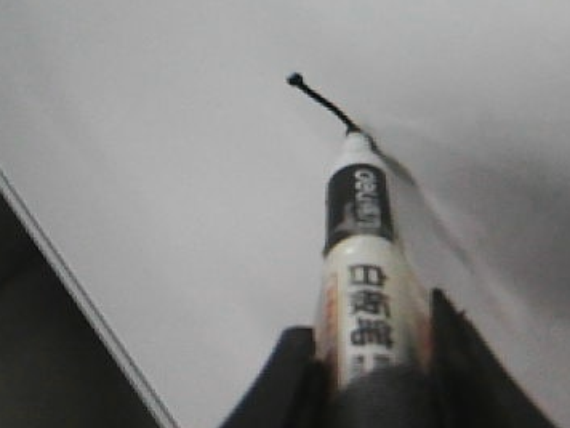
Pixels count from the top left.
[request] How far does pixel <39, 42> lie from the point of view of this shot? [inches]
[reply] 14.1
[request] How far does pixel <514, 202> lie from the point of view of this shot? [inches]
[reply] 6.8
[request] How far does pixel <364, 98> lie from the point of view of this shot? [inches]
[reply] 7.7
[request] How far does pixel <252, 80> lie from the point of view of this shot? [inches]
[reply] 9.2
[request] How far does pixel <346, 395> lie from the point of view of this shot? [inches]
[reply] 3.6
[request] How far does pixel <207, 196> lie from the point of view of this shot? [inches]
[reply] 11.3
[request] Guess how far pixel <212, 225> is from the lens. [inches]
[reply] 11.6
